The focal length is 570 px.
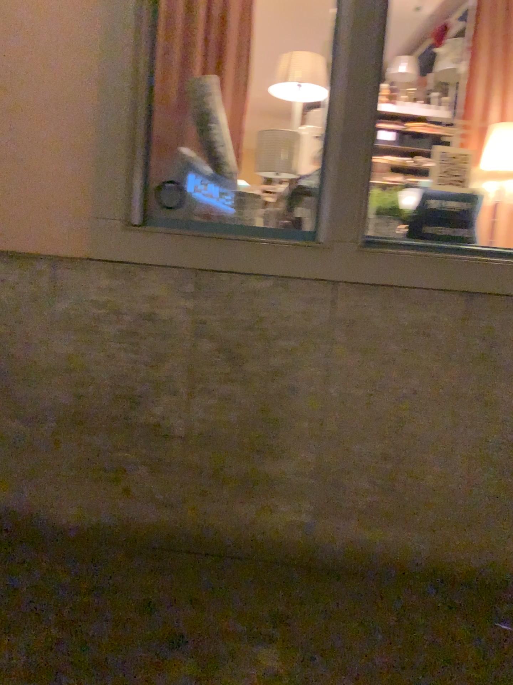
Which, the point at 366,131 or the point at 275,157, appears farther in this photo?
the point at 275,157

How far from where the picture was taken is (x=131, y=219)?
2.46 m

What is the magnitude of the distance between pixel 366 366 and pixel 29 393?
1.48 meters

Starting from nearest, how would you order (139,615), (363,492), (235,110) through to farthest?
1. (139,615)
2. (363,492)
3. (235,110)

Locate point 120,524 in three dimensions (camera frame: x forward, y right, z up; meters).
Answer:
(2.55, -0.61, -0.85)

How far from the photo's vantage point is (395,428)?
8.48 feet

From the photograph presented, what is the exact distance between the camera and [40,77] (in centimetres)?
238

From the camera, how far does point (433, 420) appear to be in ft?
8.50

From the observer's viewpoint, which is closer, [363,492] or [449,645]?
[449,645]

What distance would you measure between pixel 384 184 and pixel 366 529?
5.96 ft

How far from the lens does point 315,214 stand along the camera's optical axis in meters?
2.72

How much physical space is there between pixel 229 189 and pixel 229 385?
92 cm

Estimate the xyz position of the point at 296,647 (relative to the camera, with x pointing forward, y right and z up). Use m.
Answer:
(2.05, 0.15, -1.12)

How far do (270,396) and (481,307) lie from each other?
1.03m

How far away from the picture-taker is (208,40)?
9.41ft

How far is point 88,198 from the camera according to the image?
2438 mm

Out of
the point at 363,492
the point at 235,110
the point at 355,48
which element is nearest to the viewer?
the point at 355,48

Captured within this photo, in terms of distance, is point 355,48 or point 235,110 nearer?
point 355,48

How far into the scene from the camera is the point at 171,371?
8.21 ft

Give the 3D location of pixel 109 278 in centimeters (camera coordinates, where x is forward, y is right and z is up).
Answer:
(246, -63, 24)

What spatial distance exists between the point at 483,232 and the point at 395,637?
1.83 meters

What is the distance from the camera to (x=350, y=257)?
2.52 metres

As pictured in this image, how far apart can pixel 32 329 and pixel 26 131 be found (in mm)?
834
